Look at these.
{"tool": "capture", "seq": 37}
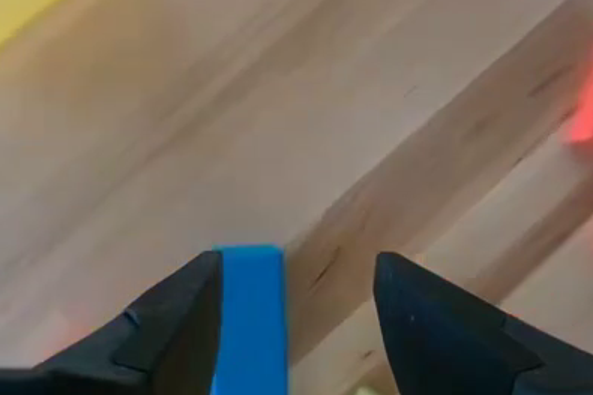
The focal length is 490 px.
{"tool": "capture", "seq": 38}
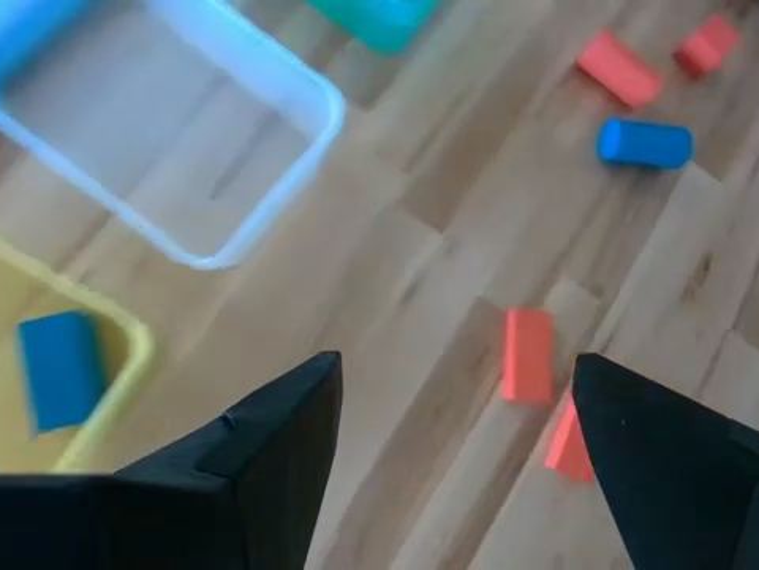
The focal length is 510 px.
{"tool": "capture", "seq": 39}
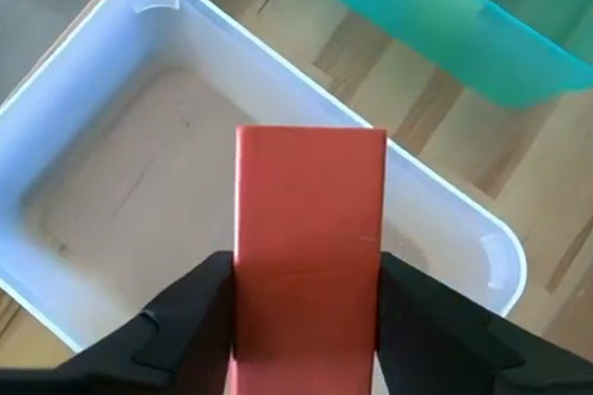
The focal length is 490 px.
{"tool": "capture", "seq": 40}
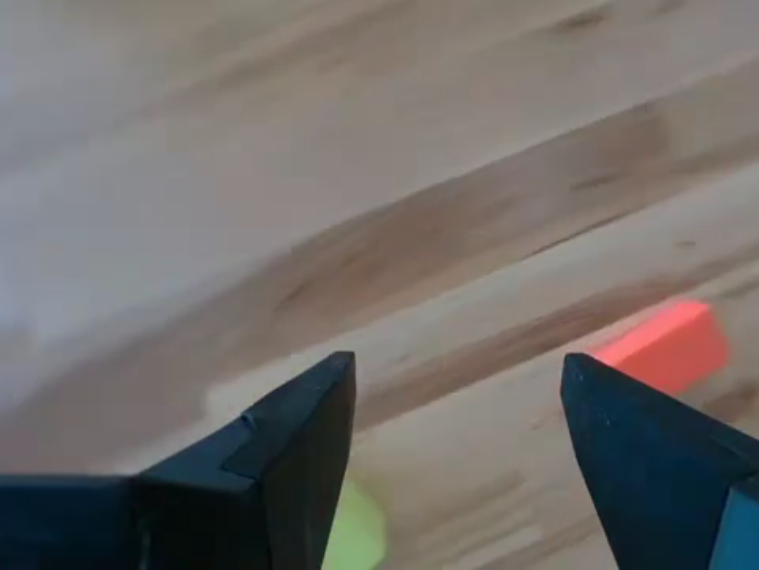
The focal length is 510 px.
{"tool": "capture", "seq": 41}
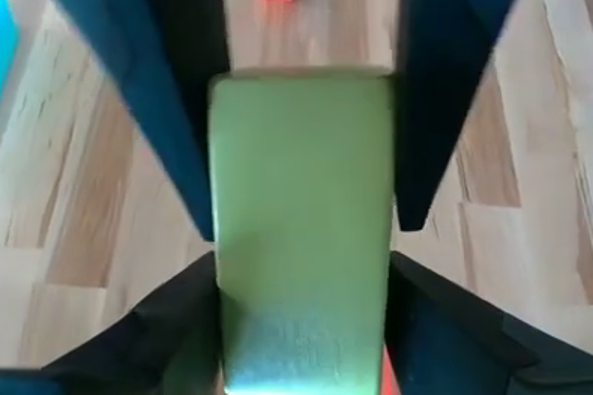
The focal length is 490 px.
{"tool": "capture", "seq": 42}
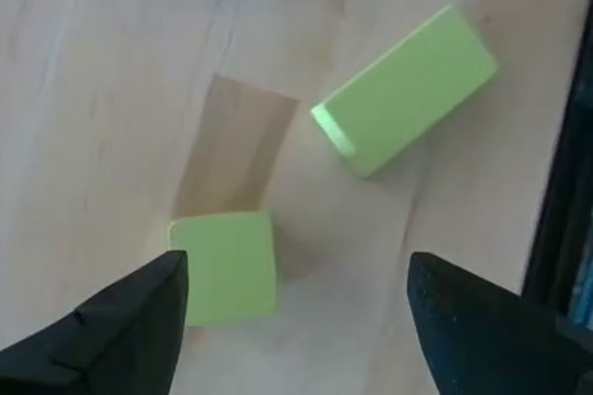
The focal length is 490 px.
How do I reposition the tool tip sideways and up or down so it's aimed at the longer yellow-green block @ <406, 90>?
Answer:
3.7 centimetres right / 3.2 centimetres up.
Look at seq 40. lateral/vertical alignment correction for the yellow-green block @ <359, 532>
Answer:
3.8 centimetres left / 12.3 centimetres down.
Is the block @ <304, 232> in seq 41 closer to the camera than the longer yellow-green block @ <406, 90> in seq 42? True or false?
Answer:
True.
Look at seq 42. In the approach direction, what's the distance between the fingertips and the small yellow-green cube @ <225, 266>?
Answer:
2.9 centimetres.
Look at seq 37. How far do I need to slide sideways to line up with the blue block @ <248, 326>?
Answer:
1.6 centimetres left.
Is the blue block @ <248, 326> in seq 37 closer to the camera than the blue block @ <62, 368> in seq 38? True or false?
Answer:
True.
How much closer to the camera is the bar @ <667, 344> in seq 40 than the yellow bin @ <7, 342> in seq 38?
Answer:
6.8 centimetres.
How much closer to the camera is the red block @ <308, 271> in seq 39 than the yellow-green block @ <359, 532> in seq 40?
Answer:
13.1 centimetres.
